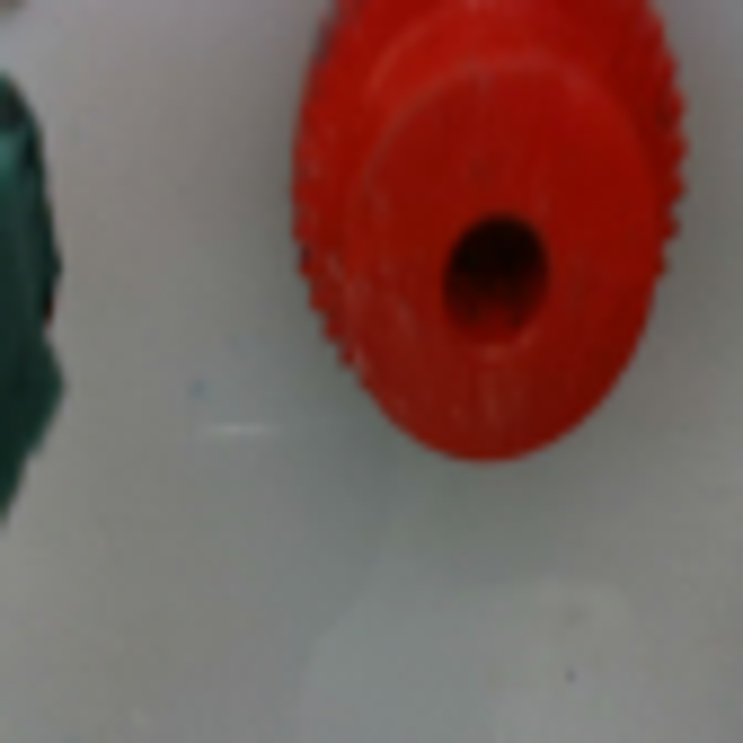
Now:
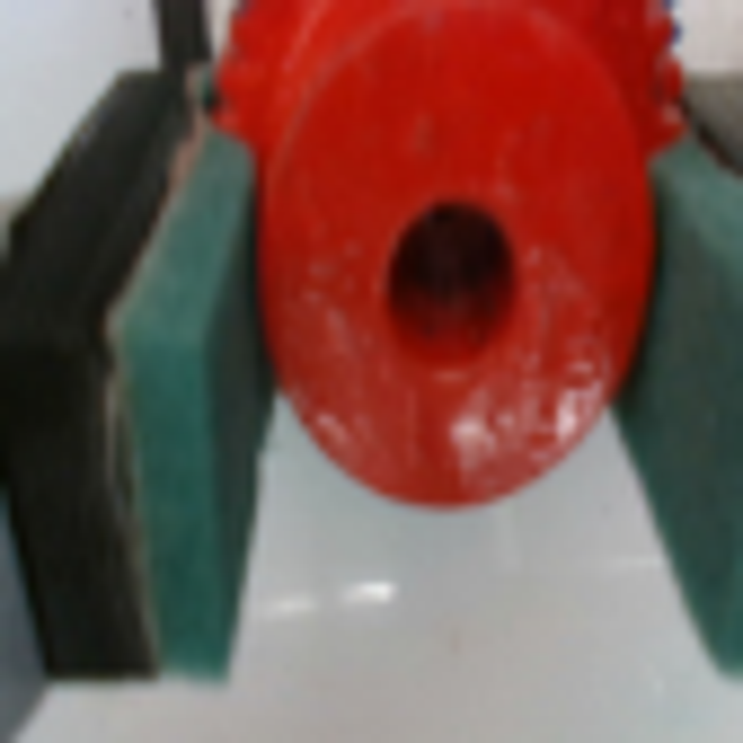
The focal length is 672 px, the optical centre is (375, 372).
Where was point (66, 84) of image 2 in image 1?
out of view
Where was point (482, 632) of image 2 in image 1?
out of view
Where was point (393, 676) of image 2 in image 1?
out of view
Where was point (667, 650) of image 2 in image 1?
out of view
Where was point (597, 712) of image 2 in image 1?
out of view
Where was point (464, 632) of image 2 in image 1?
out of view
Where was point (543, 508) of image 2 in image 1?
[393, 657]
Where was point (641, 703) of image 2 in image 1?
out of view
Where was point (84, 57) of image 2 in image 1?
out of view
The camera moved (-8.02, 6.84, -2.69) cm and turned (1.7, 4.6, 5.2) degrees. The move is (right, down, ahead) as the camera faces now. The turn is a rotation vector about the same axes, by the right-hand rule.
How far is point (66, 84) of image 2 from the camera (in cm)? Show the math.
Match in image 1: out of view, so can't triangulate
Depth ≈ 25.0 cm
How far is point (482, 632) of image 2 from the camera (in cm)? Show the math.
Match in image 1: out of view, so can't triangulate
Depth ≈ 32.7 cm
